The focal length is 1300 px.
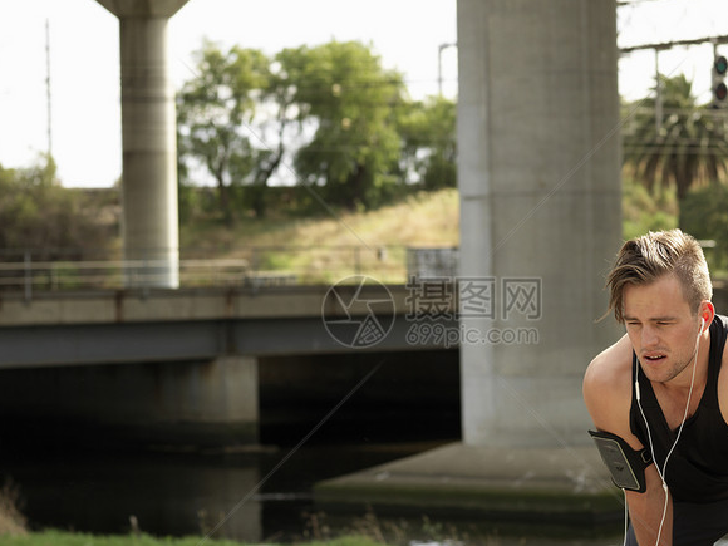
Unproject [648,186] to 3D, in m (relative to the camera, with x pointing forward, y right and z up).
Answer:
(64.06, 14.16, 4.32)

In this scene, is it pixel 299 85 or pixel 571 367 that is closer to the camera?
pixel 571 367

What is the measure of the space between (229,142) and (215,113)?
155 centimetres

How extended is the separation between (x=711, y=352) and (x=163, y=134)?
31.4 metres

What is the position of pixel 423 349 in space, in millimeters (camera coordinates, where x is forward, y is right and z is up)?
(32143, 1482, -1903)

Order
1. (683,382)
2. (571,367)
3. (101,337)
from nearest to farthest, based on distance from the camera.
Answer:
(683,382) < (571,367) < (101,337)

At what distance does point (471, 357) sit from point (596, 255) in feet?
7.88

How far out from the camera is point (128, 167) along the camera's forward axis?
108ft

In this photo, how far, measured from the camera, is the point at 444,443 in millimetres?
28144

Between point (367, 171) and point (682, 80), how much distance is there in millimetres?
15568

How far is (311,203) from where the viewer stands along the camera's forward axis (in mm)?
62694

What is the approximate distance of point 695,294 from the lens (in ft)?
9.98

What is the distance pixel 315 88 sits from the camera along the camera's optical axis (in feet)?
207

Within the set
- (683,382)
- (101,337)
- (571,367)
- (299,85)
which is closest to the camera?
(683,382)

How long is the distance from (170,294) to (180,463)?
334 cm

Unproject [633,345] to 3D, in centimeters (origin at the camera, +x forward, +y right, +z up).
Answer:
(316, 66, -18)

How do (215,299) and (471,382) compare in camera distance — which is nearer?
(471,382)

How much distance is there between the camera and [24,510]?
1924cm

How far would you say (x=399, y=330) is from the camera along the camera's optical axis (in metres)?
25.1

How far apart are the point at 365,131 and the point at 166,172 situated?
3156 centimetres

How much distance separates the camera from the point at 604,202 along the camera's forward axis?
59.4 ft

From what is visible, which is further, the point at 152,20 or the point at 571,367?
the point at 152,20

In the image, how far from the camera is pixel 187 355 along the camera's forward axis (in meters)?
26.4
